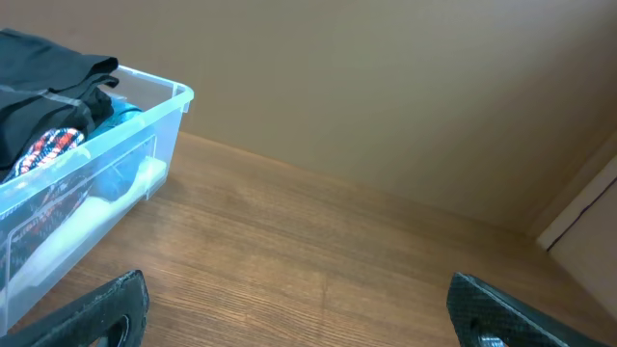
Seen from the wrist camera, the container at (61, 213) is offset from the fingertips by 19.3 centimeters to the left.
